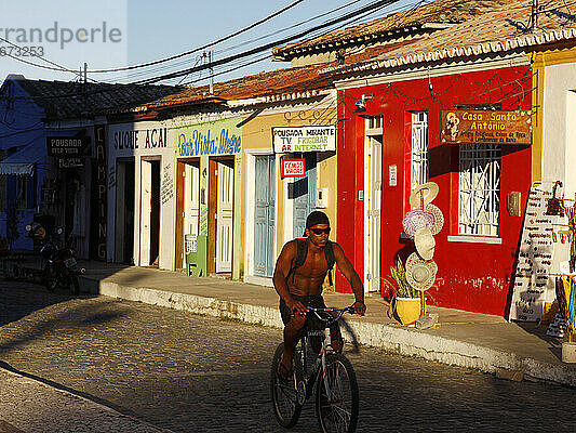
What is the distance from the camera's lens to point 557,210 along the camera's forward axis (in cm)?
1295

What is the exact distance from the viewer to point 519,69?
13592 mm

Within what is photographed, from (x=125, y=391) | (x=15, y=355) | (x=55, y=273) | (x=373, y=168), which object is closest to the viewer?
(x=125, y=391)

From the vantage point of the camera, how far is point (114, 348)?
39.9 feet

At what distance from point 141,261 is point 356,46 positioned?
23.8 feet

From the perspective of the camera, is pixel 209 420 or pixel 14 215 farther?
pixel 14 215

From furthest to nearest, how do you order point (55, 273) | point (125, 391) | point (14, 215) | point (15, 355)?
point (14, 215), point (55, 273), point (15, 355), point (125, 391)

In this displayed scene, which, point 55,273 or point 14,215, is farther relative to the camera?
point 14,215

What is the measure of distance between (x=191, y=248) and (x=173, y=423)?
13671 millimetres

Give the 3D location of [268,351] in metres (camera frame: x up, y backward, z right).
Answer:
(-1.61, -12.16, -0.23)

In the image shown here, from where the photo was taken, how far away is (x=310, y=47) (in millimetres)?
25093

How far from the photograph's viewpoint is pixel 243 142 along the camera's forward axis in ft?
66.1

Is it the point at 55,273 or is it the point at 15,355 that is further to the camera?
the point at 55,273

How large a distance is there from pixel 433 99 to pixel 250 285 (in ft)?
19.6

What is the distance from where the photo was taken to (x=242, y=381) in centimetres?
991

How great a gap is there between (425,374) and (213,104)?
1145cm

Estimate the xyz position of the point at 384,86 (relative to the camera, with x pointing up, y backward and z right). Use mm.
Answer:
(2063, -16093, 1523)

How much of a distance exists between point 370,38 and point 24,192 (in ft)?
43.1

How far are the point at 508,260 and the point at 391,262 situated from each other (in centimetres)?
262

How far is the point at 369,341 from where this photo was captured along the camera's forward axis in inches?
505

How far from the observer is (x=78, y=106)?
103 feet

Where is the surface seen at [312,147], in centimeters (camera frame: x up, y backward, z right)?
(117, -1737, 43)

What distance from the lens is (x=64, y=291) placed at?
20.5m
